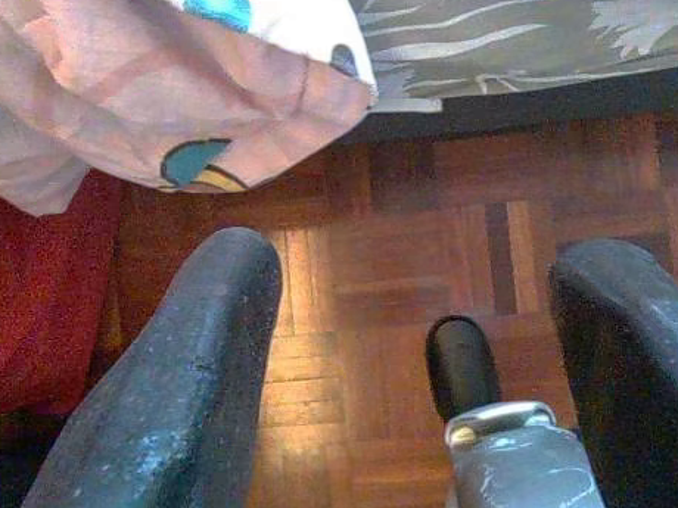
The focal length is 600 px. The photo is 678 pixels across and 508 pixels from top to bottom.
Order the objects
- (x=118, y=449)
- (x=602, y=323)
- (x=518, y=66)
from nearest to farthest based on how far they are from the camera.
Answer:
(x=118, y=449) → (x=602, y=323) → (x=518, y=66)

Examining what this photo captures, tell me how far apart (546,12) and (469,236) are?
360mm

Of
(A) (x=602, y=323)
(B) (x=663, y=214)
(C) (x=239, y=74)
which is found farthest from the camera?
(B) (x=663, y=214)

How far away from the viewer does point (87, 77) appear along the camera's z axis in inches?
10.23

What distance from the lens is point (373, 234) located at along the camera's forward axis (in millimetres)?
680

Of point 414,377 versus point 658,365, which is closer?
point 658,365

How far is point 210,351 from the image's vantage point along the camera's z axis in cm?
6.6

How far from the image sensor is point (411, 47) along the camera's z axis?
343mm

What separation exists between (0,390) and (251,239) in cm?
51.2

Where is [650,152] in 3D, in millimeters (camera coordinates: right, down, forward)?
(356, -116, 650)

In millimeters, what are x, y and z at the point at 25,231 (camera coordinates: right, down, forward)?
(-260, -19, 503)

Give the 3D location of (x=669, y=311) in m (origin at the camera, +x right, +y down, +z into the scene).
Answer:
(0.041, 0.007, 0.070)

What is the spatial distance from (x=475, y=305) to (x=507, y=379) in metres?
0.092

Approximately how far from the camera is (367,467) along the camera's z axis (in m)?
0.687

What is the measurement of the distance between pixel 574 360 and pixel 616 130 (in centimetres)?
64.7

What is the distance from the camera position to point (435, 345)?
2.189 feet

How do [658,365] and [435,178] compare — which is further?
[435,178]

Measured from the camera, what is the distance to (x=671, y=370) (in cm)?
6.3

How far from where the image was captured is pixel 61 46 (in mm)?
249

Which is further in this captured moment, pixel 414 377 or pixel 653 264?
pixel 414 377

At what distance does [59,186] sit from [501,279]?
0.456 meters

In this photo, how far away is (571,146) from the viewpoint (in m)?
0.657

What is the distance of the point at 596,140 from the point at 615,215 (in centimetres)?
8.9
